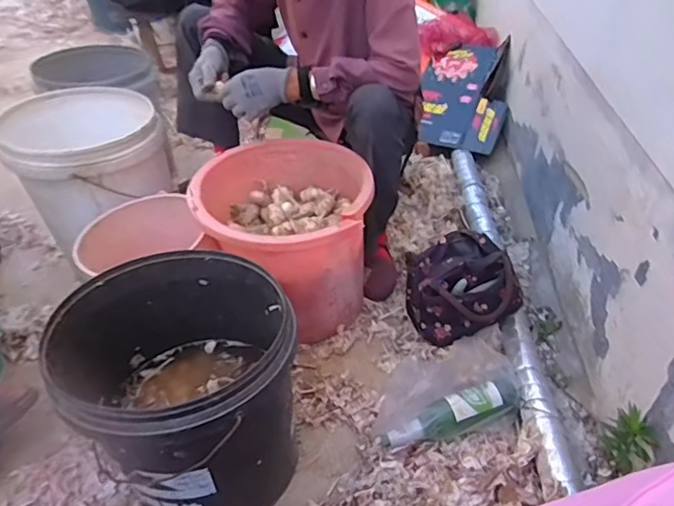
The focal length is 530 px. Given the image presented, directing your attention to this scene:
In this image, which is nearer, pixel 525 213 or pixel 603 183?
pixel 603 183

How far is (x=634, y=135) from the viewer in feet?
2.975

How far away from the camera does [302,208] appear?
3.996ft

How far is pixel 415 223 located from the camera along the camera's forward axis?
150.5 cm

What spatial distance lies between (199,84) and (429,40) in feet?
3.804

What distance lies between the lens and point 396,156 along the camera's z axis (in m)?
1.122

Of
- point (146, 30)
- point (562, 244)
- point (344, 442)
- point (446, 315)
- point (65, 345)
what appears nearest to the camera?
point (65, 345)

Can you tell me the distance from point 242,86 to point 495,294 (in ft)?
2.136

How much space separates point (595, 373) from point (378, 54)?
774mm

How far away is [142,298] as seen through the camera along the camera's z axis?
0.889m

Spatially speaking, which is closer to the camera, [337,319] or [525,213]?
[337,319]

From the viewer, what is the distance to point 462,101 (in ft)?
6.047

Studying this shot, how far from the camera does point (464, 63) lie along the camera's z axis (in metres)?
1.955

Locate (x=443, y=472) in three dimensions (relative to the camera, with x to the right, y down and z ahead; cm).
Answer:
(19.1, 39.2, 89.5)

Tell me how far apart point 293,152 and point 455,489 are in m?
0.766

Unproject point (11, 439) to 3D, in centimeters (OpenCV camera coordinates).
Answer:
(-56.6, 33.6, 102.7)

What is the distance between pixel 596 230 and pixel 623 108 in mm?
243

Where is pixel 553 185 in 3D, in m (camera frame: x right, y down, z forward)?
(0.563, -0.176, 1.315)

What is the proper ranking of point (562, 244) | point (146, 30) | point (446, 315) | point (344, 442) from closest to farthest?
point (344, 442) < point (446, 315) < point (562, 244) < point (146, 30)

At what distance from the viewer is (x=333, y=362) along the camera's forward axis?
3.743 ft

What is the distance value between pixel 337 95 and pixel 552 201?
0.618 meters

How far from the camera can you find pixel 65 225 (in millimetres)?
1221

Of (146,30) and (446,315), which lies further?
(146,30)
